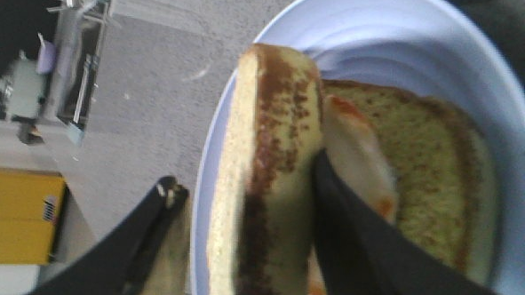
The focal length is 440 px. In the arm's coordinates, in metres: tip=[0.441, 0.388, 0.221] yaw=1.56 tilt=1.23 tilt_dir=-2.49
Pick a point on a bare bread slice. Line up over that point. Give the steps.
Bare bread slice: pixel (259, 241)
Where the gripper would land: (249, 206)
Error right in the picture ~ 0.009 m
Error up in the picture ~ -0.010 m
Picture right, in the arm's axes = (cos(yaw), sin(yaw)) = (cos(1.56), sin(1.56)) = (0.011, 1.000)
Picture up, in the arm's axes = (-sin(yaw), cos(yaw)) = (-1.000, 0.011)
Move = error right * picture right + error up * picture up = 0.009 * (0.011, 1.000) + (-0.010) * (-1.000, 0.011) = (0.010, 0.009) m
Goal = tip + move = (0.441, 0.388) + (0.010, 0.009) = (0.451, 0.397) m
Length of the move = sqrt(0.010**2 + 0.009**2) = 0.013 m
Lined up to begin with (within 0.02 m)? 0.013 < 0.02, so yes
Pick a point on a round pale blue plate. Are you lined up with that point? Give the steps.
Round pale blue plate: pixel (376, 30)
Where the gripper would land: (249, 206)
Error right in the picture ~ -0.014 m (measured parallel to the ground, though from here the point appears right of the landing spot)
Error up in the picture ~ 0.090 m
Picture right, in the arm's axes = (cos(yaw), sin(yaw)) = (cos(1.56), sin(1.56)) = (0.011, 1.000)
Picture up, in the arm's axes = (-sin(yaw), cos(yaw)) = (-1.000, 0.011)
Move = error right * picture right + error up * picture up = -0.014 * (0.011, 1.000) + 0.090 * (-1.000, 0.011) = (-0.090, -0.013) m
Goal = tip + move = (0.441, 0.388) + (-0.090, -0.013) = (0.351, 0.375) m
Length of the move = sqrt((-0.090)**2 + (-0.013)**2) = 0.091 m
Lined up (within 0.02 m)? 0.091 >= 0.02, so no
